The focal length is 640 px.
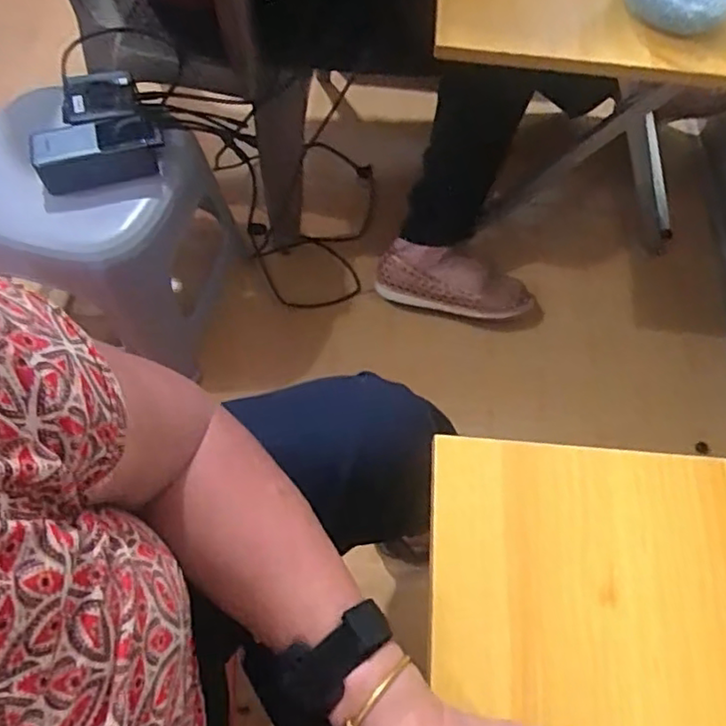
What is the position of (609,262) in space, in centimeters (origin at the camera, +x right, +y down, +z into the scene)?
(42.1, -17.2, 109.1)

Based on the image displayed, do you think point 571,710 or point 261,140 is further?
point 261,140

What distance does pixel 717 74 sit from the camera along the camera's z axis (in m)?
0.599

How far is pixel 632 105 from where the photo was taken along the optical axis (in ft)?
2.733

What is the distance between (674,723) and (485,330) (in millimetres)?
668

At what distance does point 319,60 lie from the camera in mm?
799

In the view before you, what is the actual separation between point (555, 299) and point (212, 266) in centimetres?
57.8

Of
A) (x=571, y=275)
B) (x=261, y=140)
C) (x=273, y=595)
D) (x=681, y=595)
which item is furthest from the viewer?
(x=571, y=275)

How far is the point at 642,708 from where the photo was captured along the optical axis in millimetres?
358

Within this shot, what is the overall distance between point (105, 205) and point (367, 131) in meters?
0.631

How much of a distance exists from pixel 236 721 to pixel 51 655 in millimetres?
616

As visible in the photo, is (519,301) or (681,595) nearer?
(681,595)

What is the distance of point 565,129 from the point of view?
1.189m

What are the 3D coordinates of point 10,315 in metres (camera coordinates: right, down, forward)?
(-0.133, -0.018, 0.240)

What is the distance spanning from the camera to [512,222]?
45.27 inches

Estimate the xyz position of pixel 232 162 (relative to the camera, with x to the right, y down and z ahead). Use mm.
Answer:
(-209, -322, 1027)

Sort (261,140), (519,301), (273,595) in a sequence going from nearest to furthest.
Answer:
(273,595), (261,140), (519,301)

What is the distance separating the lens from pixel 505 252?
1130 millimetres

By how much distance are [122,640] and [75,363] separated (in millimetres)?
108

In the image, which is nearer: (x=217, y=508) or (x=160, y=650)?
(x=160, y=650)

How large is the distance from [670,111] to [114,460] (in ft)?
3.799

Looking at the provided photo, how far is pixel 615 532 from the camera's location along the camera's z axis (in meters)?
0.400

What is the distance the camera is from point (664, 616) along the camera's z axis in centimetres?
38.1
